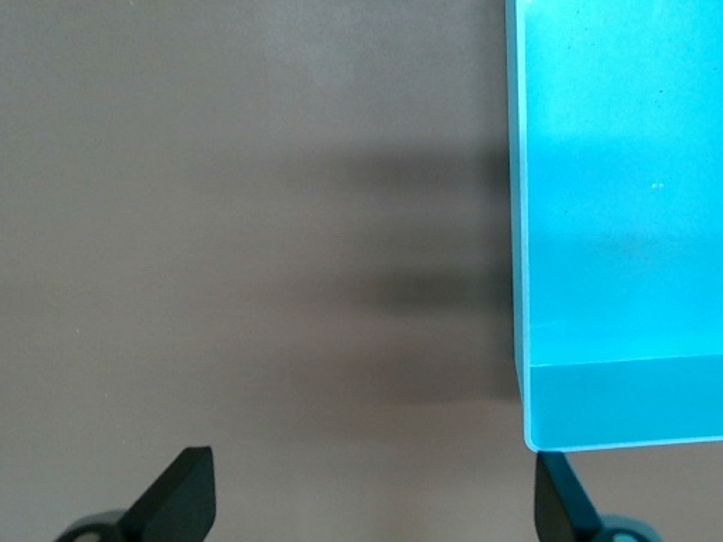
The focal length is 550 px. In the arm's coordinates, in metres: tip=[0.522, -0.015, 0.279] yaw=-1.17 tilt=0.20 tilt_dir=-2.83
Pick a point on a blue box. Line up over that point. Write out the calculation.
Blue box: at (686, 59)
Spot straight below the gripper: (403, 231)
Error right in the picture ≈ 0.203 m
Error up in the picture ≈ 0.125 m
Picture right, in the arm's axes = (cos(yaw), sin(yaw)) = (cos(-1.17), sin(-1.17)) = (0.390, -0.921)
Picture up, in the arm's axes = (-sin(yaw), cos(yaw)) = (0.921, 0.390)
Move = error right × picture right + error up × picture up = 0.203 × (0.390, -0.921) + 0.125 × (0.921, 0.390) = (0.194, -0.138) m
Goal = tip + move = (0.522, -0.015) + (0.194, -0.138) = (0.716, -0.153) m
Distance to move = √(0.194² + (-0.138)²) = 0.238 m
Lined up before the move (within 0.02 m)? 0.238 ≥ 0.02, so no
